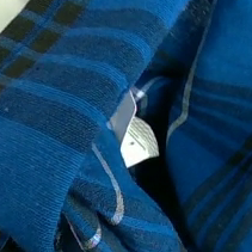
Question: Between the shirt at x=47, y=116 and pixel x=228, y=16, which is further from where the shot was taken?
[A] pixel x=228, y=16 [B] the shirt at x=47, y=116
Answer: [A] pixel x=228, y=16

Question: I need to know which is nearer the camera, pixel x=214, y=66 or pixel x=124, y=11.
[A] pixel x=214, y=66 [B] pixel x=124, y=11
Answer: [B] pixel x=124, y=11

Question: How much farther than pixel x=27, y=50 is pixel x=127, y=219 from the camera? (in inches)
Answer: 1 in.

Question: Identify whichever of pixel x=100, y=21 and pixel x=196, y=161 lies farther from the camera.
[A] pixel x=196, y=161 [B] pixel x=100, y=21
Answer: [A] pixel x=196, y=161

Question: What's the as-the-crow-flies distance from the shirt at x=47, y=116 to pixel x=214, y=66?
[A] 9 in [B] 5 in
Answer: [B] 5 in

